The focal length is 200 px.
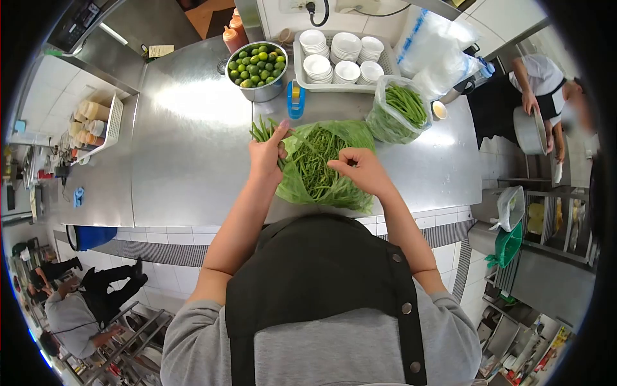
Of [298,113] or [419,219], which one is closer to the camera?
[298,113]

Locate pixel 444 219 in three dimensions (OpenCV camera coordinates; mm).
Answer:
(1306, 197, 1491)

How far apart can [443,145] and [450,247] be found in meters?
1.515

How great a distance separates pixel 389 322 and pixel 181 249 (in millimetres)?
1729

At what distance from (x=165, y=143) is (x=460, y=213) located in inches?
89.31

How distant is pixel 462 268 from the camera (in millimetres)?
1543

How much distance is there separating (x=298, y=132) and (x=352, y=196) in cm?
22.8

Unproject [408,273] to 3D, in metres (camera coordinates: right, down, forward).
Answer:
(0.134, 0.097, 0.216)

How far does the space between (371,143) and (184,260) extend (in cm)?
168.8

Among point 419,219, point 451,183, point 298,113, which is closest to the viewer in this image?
point 298,113

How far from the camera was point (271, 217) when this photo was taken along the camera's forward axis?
59.3 cm

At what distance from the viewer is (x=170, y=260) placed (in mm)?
1439

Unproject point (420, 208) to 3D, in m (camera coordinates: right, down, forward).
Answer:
(0.399, 0.034, 0.598)

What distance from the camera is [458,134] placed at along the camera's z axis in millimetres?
588

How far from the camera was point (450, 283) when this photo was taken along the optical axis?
1528 millimetres

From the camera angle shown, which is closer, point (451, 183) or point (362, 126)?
point (362, 126)

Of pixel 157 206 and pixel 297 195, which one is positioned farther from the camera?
pixel 157 206

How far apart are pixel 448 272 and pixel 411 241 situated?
1.881 metres

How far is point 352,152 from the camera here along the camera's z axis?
14.32 inches

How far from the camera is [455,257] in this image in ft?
5.045

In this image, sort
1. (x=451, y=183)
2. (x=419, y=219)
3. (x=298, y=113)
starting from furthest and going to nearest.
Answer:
1. (x=419, y=219)
2. (x=451, y=183)
3. (x=298, y=113)

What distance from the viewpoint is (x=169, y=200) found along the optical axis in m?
0.594

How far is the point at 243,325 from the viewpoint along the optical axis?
0.177 m
